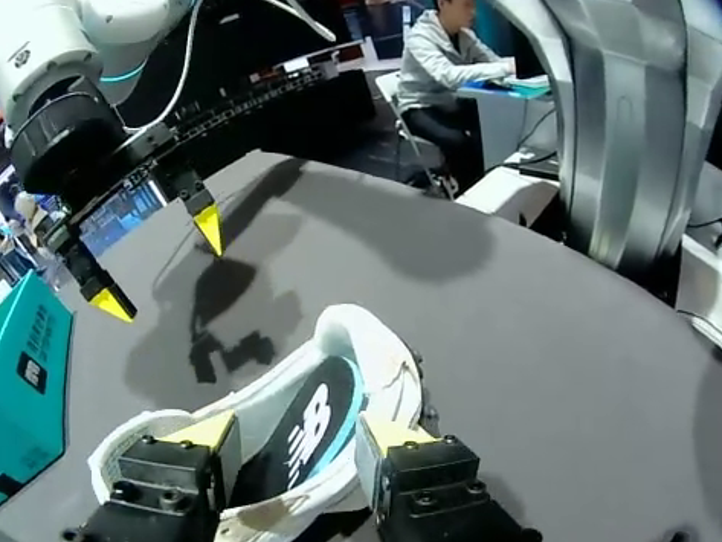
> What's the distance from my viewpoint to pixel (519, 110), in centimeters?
About 85.9 cm.
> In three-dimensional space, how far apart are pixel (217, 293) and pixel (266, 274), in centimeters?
Best guess: 7.2 cm.
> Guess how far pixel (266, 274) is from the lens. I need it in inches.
Its depth is about 15.5 in.
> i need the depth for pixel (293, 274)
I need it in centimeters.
38.0 cm, roughly.
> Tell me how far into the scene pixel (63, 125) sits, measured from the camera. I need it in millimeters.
About 103 mm.
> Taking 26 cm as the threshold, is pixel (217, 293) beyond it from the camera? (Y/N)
Y
